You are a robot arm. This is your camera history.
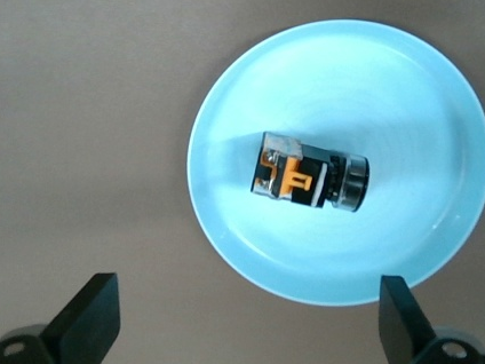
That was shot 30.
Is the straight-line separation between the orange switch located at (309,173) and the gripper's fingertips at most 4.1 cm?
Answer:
no
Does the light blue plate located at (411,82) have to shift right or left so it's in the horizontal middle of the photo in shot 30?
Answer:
left
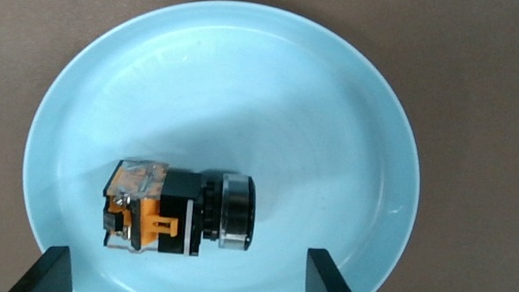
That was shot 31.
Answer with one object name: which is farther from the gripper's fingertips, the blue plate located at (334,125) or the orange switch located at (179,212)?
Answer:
the blue plate
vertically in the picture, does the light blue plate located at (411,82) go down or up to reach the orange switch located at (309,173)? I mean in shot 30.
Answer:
down
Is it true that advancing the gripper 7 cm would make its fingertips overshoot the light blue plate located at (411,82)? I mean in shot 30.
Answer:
no
